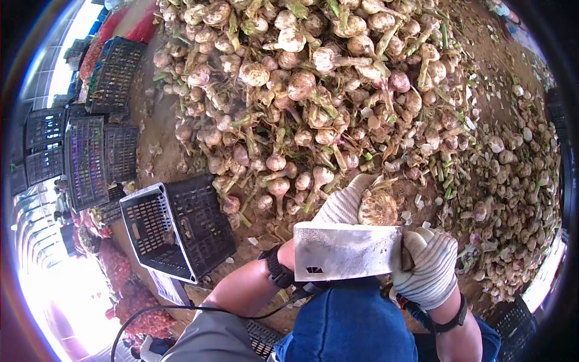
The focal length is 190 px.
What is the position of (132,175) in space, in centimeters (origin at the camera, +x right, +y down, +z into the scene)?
(-85.6, -6.8, 71.8)

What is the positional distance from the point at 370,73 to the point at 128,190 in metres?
1.198

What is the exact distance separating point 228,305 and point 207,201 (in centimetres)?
38.4

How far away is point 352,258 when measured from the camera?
0.525 feet

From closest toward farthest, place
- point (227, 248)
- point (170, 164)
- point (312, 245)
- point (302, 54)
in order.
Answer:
point (312, 245) → point (302, 54) → point (227, 248) → point (170, 164)

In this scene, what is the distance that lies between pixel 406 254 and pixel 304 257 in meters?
0.124

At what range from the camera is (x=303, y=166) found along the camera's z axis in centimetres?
51.3

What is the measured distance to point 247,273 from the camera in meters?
0.250

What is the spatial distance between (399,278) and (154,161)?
0.959 m

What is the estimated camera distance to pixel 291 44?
24.8cm

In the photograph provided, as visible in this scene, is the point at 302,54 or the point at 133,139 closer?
the point at 302,54

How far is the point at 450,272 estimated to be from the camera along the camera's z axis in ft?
0.491

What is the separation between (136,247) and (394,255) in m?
0.844

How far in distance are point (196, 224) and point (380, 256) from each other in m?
0.478

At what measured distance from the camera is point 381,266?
0.166 meters

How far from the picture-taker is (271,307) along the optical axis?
638 millimetres

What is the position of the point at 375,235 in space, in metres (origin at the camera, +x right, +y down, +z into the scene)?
(0.088, 0.050, 0.175)

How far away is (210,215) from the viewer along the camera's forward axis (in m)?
0.546

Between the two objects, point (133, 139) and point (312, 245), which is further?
point (133, 139)

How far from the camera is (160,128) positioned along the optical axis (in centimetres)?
66.9

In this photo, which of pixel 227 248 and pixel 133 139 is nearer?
pixel 227 248

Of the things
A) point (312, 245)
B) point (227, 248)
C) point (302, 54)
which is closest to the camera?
point (312, 245)

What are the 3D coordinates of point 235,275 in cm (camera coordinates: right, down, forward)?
(-8.8, 13.8, 25.9)
